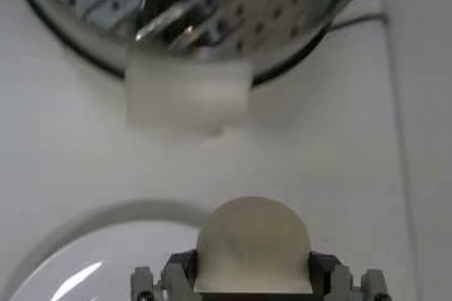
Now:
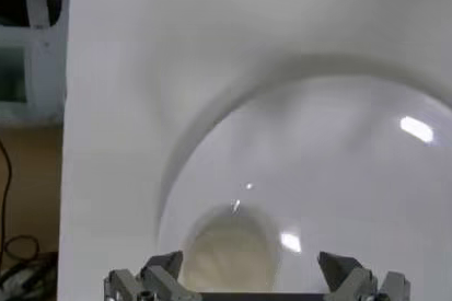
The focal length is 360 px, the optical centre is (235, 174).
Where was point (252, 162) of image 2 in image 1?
[68, 298]
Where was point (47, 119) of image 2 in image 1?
out of view
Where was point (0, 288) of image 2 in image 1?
out of view
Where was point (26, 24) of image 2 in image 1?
out of view
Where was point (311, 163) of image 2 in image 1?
[120, 290]
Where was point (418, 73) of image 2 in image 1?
[199, 207]
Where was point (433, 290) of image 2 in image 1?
out of view
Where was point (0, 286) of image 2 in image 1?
out of view
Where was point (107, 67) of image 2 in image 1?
out of view
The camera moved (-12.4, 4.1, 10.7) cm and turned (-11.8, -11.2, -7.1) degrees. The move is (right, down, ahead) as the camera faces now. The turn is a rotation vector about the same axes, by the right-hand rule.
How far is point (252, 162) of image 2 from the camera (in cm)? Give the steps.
Same point in image 1: (68, 298)
Lens distortion: small
With the camera's turn undone = (68, 298) rotated by (11.8, 11.2, 7.1) degrees = (144, 199)
Parallax in x = 144 - 252 = -108 px
Pixels from centre = 144 - 235 = -91 px
Depth = (focal length * move right - pixels from centre * move ahead) / parallax = (360 * (-12.4) - (-91) * 10.7) / (-108) = (-4464 - (-973.7)) / (-108) = -3490.3 / (-108) = 32.3 cm
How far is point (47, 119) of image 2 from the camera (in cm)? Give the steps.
Same point in image 1: out of view, so can't triangulate
Depth: about 85.4 cm
